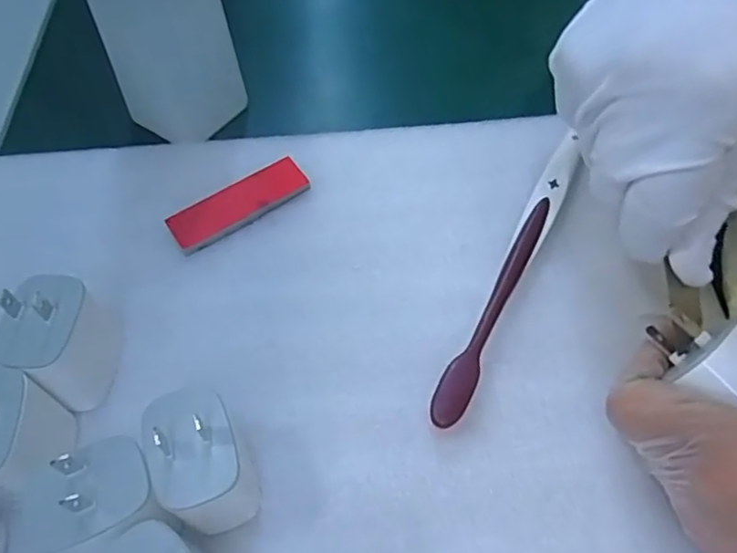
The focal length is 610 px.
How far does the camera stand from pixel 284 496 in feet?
0.778

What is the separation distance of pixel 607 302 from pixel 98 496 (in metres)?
0.224

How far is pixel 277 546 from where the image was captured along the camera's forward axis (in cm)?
22.8

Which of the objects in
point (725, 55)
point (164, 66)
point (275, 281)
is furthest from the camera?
point (164, 66)

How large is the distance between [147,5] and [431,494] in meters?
0.260

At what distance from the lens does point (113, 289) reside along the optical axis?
0.285m

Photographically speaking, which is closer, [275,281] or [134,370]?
[134,370]

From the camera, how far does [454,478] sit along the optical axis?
0.241 m

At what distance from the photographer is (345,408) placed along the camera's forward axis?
257 millimetres

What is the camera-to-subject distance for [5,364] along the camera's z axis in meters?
0.217

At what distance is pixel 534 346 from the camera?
0.899 ft

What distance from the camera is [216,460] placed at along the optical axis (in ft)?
0.654

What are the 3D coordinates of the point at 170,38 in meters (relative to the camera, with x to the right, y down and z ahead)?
(-0.104, -0.124, 0.311)

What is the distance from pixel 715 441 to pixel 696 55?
0.395 feet

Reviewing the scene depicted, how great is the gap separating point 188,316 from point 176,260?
0.106ft

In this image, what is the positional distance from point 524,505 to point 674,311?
9.1cm

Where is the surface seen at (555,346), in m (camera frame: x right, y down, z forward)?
(0.082, 0.031, 0.274)

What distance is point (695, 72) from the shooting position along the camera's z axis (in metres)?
0.200

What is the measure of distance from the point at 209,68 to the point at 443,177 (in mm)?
144

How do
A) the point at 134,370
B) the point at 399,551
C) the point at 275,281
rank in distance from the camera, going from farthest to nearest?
1. the point at 275,281
2. the point at 134,370
3. the point at 399,551

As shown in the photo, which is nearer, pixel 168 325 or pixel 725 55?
pixel 725 55

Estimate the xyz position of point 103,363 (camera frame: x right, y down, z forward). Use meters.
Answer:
(-0.118, 0.039, 0.264)

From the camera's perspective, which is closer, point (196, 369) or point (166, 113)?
point (196, 369)
